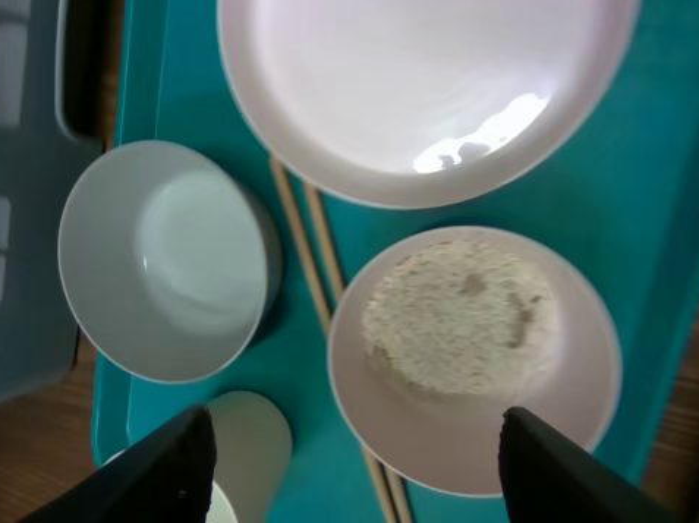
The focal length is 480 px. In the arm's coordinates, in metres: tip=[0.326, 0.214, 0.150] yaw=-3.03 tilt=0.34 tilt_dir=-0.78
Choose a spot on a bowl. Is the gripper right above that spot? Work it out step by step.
Bowl: at (169, 238)
Where the gripper would land: (418, 285)
Error right in the picture ≈ -0.147 m
Error up in the picture ≈ 0.014 m
Picture right, in the arm's axes = (cos(yaw), sin(yaw)) = (cos(-3.03), sin(-3.03)) = (-0.994, -0.111)
Picture up, in the arm's axes = (-sin(yaw), cos(yaw)) = (0.111, -0.994)
Move = error right × picture right + error up × picture up = -0.147 × (-0.994, -0.111) + 0.014 × (0.111, -0.994) = (0.148, 0.002) m
Target = tip + move = (0.326, 0.214) + (0.148, 0.002) = (0.474, 0.216) m
Distance to move = √(0.148² + 0.002²) = 0.148 m
Lined up (within 0.02 m)? 0.148 ≥ 0.02, so no
